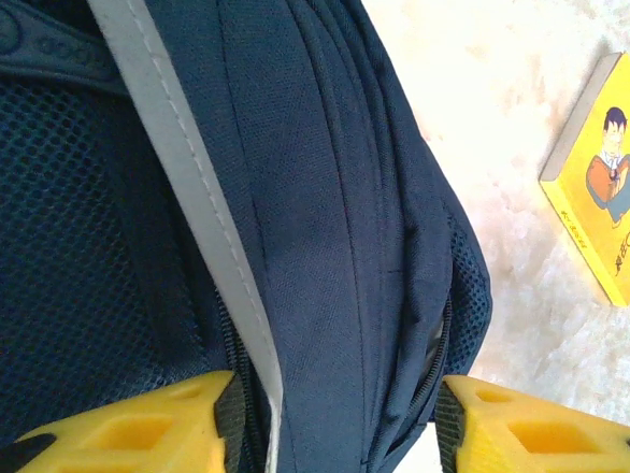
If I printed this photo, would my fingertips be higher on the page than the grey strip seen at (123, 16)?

No.

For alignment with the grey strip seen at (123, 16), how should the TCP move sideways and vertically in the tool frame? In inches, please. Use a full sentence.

The offset is 1.5 inches to the left and 2.9 inches up.

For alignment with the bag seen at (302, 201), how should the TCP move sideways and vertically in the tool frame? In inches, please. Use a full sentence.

The offset is 0.4 inches to the left and 1.2 inches up.

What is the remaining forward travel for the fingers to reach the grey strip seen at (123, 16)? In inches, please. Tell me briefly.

0.5 inches from the fingertips.

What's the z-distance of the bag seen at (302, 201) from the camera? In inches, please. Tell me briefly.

Estimated at 4.7 inches.

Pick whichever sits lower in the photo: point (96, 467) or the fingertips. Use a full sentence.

Point (96, 467) is lower in the photo.

